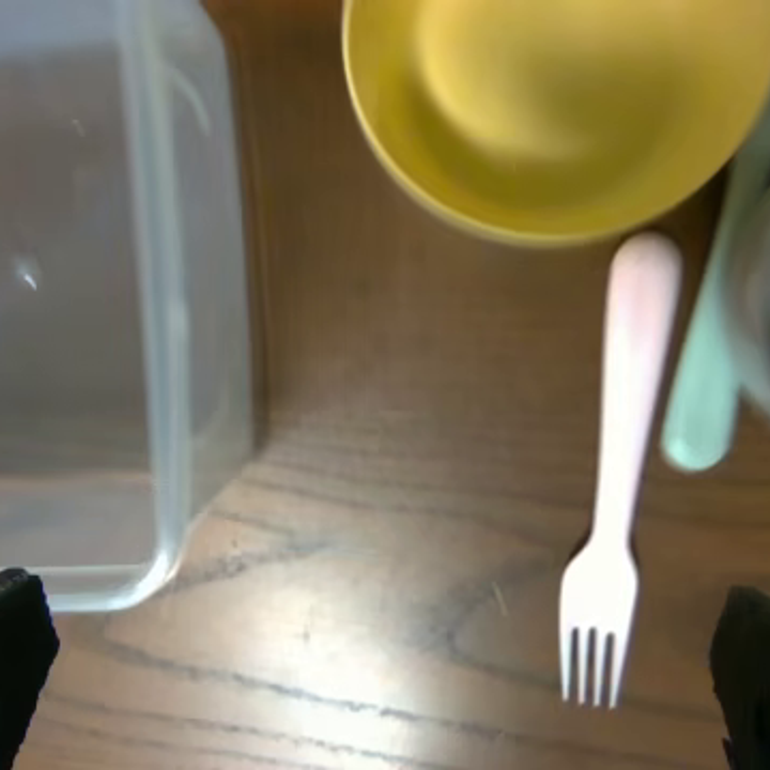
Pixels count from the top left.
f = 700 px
Give a pixel on a pink fork, and its distance along the optical axis in m.
x=617, y=471, 0.23 meters
Locate the pale green utensil handle and estimate the distance from the camera (m).
x=711, y=386, 0.23 meters
